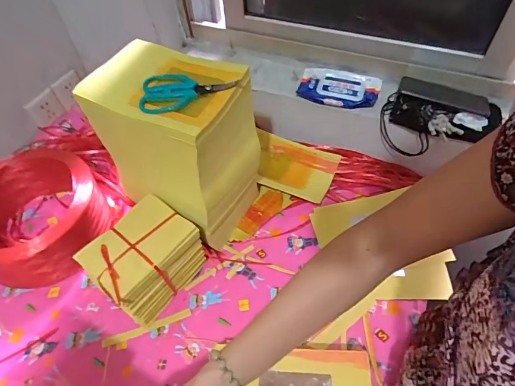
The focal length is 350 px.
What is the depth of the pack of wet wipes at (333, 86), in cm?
76.8
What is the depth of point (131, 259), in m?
0.573
